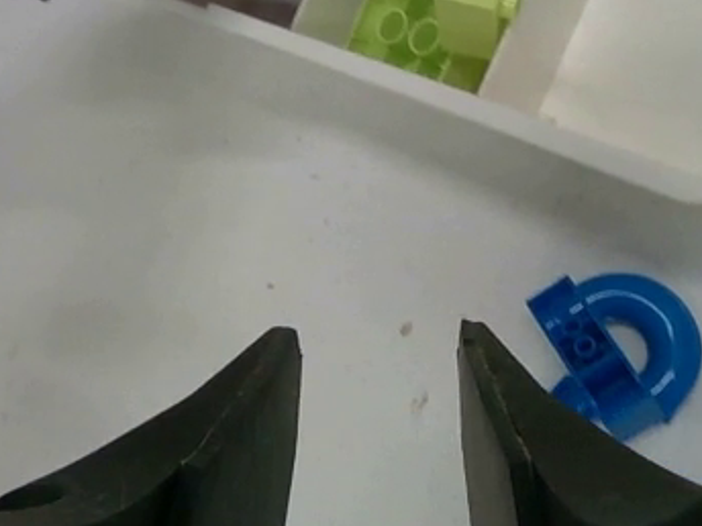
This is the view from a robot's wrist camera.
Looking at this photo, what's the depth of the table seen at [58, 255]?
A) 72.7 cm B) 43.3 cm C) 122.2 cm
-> B
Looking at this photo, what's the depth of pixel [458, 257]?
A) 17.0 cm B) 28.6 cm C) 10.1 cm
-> B
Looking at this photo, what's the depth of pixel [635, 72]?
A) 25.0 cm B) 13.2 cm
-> A
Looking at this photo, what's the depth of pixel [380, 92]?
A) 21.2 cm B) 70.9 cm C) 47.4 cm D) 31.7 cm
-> D
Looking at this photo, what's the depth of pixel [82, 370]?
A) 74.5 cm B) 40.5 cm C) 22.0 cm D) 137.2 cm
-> B
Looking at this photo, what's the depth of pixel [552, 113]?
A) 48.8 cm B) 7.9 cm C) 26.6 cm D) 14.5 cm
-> C
